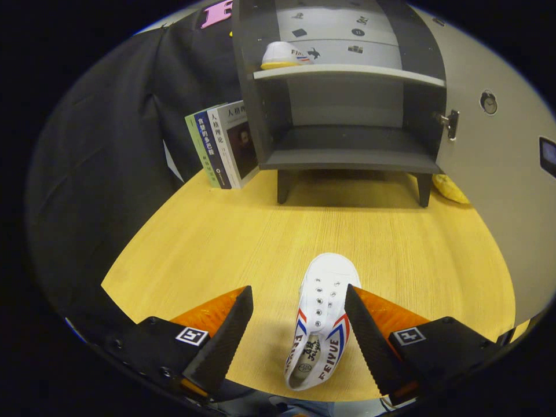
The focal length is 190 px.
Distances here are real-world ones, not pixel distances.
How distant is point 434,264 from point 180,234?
0.421 m

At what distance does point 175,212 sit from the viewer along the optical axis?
0.395 metres

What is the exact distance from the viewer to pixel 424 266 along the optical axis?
7.01 inches

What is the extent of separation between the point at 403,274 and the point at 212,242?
0.283 m

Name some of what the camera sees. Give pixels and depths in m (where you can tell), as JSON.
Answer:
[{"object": "dark shoe cabinet", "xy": [344, 92]}, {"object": "white sneaker", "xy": [319, 315]}, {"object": "wooden table", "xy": [218, 242], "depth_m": 0.290}]

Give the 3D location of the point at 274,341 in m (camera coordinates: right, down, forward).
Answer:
(-0.010, 0.161, 0.154)

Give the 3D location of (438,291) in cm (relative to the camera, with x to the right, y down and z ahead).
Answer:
(18.8, 11.4, 14.4)

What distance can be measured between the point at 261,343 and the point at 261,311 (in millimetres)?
46

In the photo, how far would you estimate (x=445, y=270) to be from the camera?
16.1cm

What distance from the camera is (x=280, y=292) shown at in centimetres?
20.3

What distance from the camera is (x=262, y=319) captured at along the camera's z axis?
0.179 metres

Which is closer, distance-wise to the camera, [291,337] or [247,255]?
[291,337]

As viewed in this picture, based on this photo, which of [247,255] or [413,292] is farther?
[247,255]

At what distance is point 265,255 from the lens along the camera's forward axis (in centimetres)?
25.3

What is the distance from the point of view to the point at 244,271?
238mm

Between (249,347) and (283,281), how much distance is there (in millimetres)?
104

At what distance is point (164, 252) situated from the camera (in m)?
0.299
